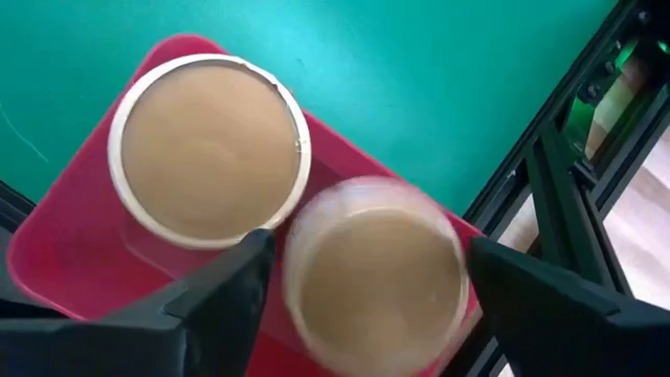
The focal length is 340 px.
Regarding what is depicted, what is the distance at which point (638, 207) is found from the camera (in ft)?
0.971

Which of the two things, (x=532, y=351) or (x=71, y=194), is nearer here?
(x=532, y=351)

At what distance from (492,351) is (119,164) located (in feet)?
0.796

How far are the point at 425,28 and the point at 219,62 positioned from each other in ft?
0.513

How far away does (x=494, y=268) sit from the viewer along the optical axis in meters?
0.090

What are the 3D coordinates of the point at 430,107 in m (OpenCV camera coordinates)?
(0.061, -0.056, 0.227)

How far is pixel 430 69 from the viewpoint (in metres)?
0.226

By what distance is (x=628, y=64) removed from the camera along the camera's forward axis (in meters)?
0.242

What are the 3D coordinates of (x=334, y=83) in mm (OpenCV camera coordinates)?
(-4, -69, 218)

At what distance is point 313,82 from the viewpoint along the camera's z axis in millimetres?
216

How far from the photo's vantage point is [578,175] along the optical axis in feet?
0.659

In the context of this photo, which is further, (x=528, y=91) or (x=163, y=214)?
(x=528, y=91)

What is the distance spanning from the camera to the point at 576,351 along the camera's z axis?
0.211 ft

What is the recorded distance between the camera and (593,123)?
0.242 m

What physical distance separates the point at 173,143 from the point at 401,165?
14.4 cm

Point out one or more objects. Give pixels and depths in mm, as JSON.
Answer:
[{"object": "black frame rail", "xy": [565, 178], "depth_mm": 194}, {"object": "red tray", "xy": [63, 263], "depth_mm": 149}]

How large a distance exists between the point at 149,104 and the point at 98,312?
0.095 metres

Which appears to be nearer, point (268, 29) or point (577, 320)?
point (577, 320)
